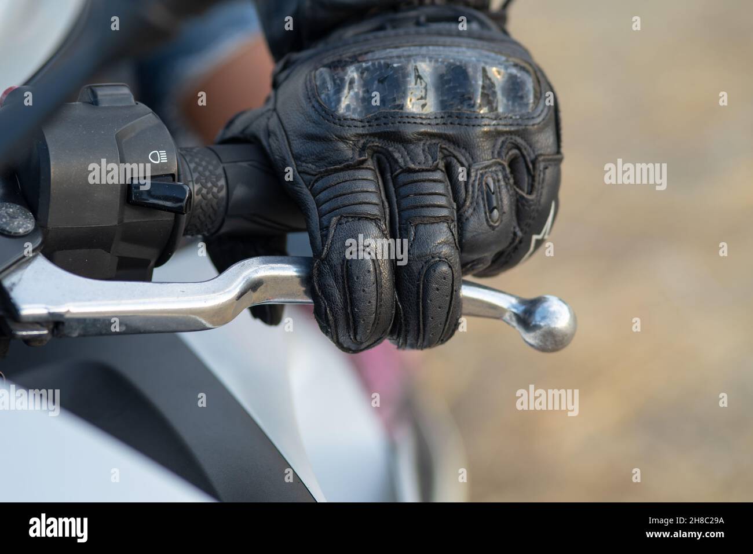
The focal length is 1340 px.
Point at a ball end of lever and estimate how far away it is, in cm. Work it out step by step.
Position in the image: (524, 316)
Edge pixels: (462, 293), (574, 332)
Size in pixels = sqrt((574 - 462)^2 + (332 - 293)^2) = 119 px
Real size: about 4.2 cm
Depth = focal length * real size / size in pixels = 1340 * 4.2 / 119 = 47.3 cm
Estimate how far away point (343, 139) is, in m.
0.461
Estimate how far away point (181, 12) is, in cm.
29.8
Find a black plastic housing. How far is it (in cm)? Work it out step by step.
Position in the image: (101, 207)
Edge pixels: (89, 86), (113, 277)
Size in pixels = sqrt((113 - 89)^2 + (277 - 86)^2) = 193 px
Real size: about 6.2 cm
Depth = focal length * real size / size in pixels = 1340 * 6.2 / 193 = 43.0 cm
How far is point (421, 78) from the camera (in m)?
0.461
